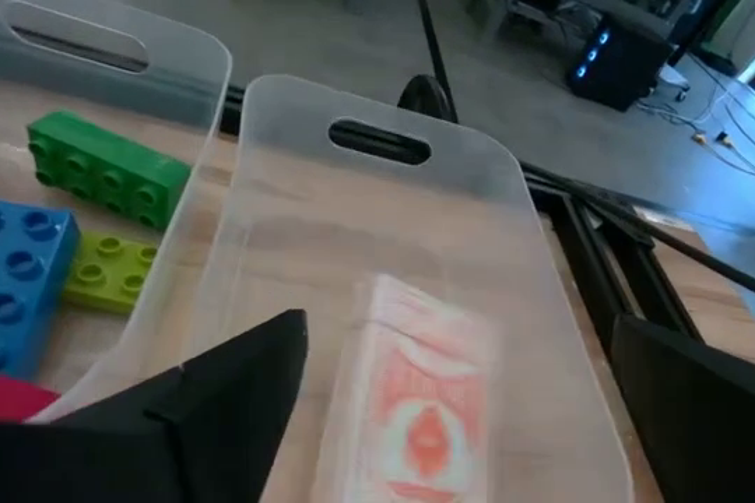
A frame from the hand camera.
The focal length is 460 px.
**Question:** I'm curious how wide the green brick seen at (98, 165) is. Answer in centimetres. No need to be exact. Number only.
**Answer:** 3

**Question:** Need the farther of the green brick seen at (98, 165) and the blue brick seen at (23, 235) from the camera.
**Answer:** green brick

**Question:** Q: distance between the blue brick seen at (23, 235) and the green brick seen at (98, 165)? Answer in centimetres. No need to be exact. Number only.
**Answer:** 5

